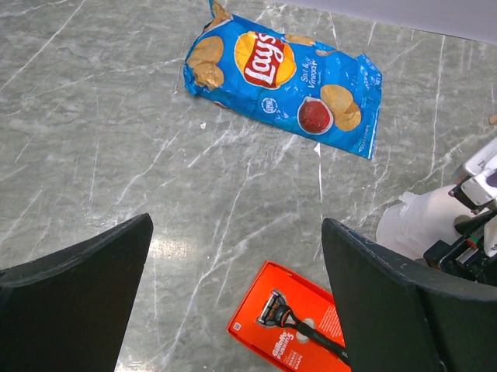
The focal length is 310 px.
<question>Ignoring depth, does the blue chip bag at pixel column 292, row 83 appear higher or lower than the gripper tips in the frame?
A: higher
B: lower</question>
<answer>A</answer>
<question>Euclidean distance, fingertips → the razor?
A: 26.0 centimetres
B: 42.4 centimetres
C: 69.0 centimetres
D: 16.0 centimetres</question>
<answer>A</answer>
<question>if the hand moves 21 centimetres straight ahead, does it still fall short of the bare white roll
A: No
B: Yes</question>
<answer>A</answer>
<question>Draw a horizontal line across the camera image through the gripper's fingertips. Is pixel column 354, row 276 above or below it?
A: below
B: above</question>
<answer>A</answer>
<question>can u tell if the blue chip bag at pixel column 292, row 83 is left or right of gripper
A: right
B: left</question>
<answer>A</answer>
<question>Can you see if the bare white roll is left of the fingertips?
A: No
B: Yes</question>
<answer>A</answer>
